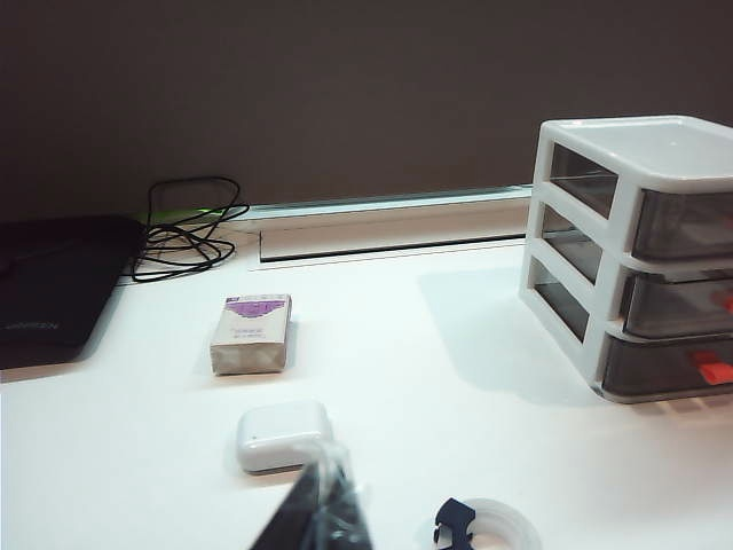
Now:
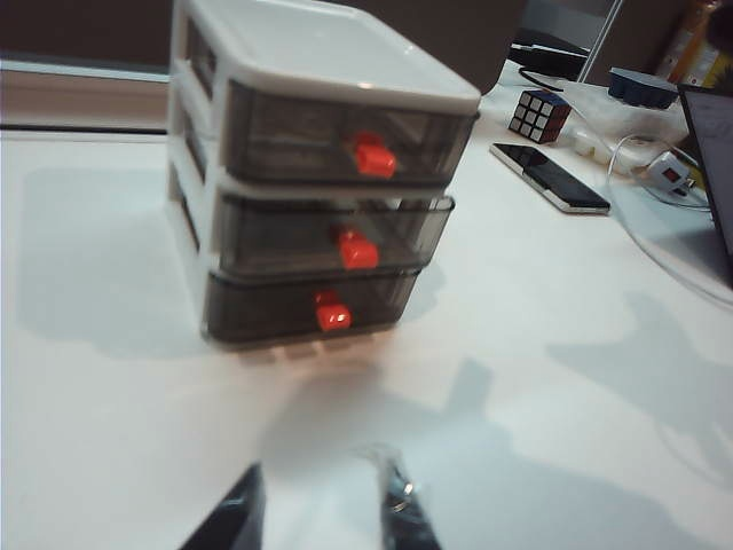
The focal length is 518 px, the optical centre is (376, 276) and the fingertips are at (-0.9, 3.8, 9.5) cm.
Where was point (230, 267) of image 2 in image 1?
[634, 330]
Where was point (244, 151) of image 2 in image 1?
[647, 239]
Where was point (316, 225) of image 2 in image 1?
[704, 291]
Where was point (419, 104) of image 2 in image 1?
out of view
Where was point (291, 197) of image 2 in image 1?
[686, 270]
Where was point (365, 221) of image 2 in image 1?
out of view
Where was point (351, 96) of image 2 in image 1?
out of view
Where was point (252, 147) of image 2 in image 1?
[653, 235]
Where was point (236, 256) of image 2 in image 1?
[638, 320]
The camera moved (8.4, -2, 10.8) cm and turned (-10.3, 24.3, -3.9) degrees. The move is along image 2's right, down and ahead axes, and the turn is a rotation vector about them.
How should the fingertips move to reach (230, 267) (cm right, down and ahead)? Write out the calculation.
In image 1: (634, 330)
Lens distortion: small
Corrected for the turn = (634, 330) rotated by (10.3, -24.3, 3.9) degrees = (394, 243)
Disparity in x = 394 - 230 = 164 px
Pixels from centre = 394 - 376 = 18 px
Depth = (focal length * move right - pixels from centre * move ahead) / disparity = (518 * 8.4 - 18 * 10.8) / 164 = (4351.2 - 194.4) / 164 = 4156.8 / 164 = 25.3 cm
Right of the camera = (x - centre x) * depth / focal length = (230 - 376) * 25.3 / 518 = -7.1 cm
Down from the camera = (y - centre y) * depth / focal length = (267 - 276) * 25.3 / 518 = -0.4 cm
From the fingertips = (right, down, depth) - fingertips = (-7.1, -0.4, 25.3) - (-0.9, 3.8, 9.5) = (-6.2, -4.2, 15.8) cm
If I closed now, would that point be between the fingertips? no
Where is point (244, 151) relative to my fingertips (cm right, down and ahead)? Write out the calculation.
In image 1: (647, 239)
Lens distortion: small
Corrected for the turn = (647, 239) rotated by (10.3, -24.3, 3.9) degrees = (414, 162)
Disparity in x = 414 - 244 = 170 px
Pixels from centre = 414 - 376 = 38 px
Depth = (focal length * move right - pixels from centre * move ahead) / disparity = (518 * 8.4 - 38 * 10.8) / 170 = (4351.2 - 410.4) / 170 = 3940.8 / 170 = 23.2 cm
Right of the camera = (x - centre x) * depth / focal length = (244 - 376) * 23.2 / 518 = -5.9 cm
Down from the camera = (y - centre y) * depth / focal length = (151 - 276) * 23.2 / 518 = -5.6 cm
From the fingertips = (right, down, depth) - fingertips = (-5.9, -5.6, 23.2) - (-0.9, 3.8, 9.5) = (-5.0, -9.4, 13.7) cm
If I closed now, would that point be between the fingertips? no
